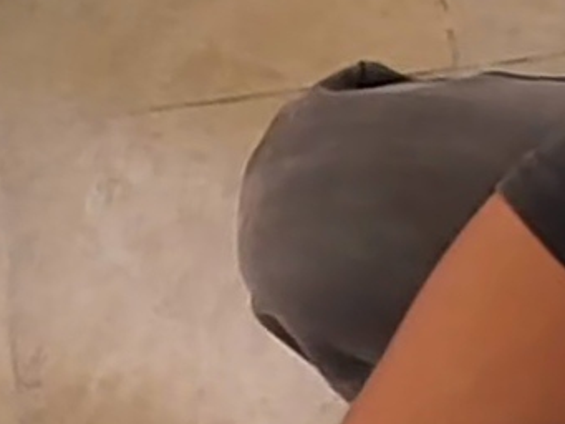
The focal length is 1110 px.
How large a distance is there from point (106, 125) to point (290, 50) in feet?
0.418

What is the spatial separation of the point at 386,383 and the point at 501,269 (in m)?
0.051

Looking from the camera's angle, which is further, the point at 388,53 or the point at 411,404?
the point at 388,53

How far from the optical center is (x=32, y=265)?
0.663 metres

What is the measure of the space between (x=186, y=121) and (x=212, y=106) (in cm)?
2.0

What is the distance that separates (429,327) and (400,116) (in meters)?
0.092

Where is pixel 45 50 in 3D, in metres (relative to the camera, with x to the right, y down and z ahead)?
(-0.150, -0.102, 0.693)

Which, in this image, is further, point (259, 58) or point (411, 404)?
point (259, 58)

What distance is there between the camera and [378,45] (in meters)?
0.721

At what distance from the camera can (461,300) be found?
0.349m

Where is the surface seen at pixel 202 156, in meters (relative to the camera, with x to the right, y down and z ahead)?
(-0.049, -0.034, 0.681)

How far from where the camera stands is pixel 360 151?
408 mm

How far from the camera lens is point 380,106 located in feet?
1.379

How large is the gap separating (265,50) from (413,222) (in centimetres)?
33.6

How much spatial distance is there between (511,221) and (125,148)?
377mm

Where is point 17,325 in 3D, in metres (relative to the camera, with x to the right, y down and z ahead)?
(-0.156, 0.067, 0.657)

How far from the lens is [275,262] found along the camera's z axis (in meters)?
0.413

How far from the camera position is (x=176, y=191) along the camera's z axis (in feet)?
2.217

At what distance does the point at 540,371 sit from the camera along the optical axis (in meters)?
0.339

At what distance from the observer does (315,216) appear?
403 millimetres
